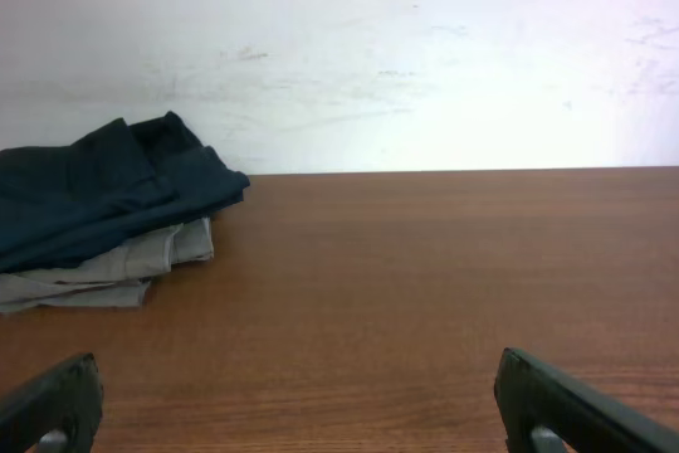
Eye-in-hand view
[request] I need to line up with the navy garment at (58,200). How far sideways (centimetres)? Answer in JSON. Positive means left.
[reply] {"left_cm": 26.2}
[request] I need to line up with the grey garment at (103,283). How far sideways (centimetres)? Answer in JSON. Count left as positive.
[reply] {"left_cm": 17.1}
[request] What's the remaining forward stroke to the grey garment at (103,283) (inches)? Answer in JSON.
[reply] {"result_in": 8.8}
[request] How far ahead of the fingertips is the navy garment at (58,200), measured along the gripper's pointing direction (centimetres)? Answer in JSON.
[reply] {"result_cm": 33.2}
